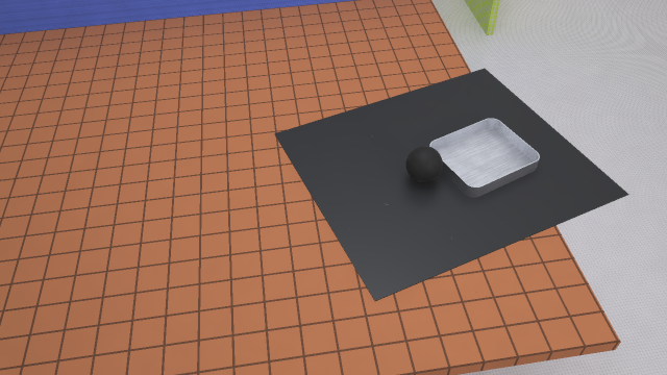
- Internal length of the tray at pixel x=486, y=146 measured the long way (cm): 16.2
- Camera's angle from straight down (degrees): 44
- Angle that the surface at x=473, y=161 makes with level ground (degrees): 0
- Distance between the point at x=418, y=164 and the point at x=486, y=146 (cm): 18.6
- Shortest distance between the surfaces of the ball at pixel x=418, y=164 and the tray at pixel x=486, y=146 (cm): 0.7
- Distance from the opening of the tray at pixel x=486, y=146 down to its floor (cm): 2.4
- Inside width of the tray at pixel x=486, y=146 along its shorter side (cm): 13.9
